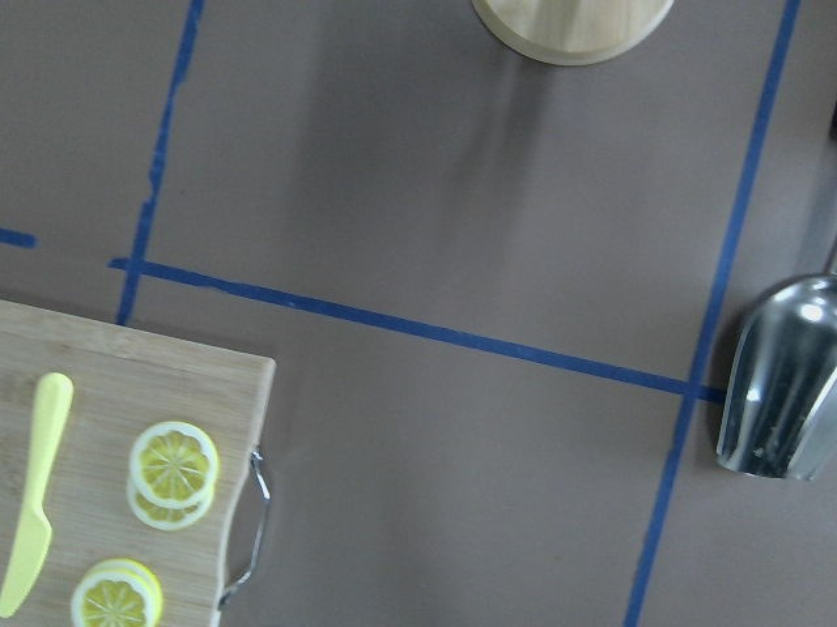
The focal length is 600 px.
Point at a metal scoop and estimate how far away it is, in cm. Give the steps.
Position in the image: (780, 410)
Endpoints: (776, 291), (776, 477)
Size in the image = 477 - 291 = 186 px
Actual size: about 12.6 cm
Depth = focal length * actual size / size in the image = 600 * 12.6 / 186 = 40.6 cm
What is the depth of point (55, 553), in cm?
41.0
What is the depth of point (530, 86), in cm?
41.9
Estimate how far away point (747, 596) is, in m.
0.432
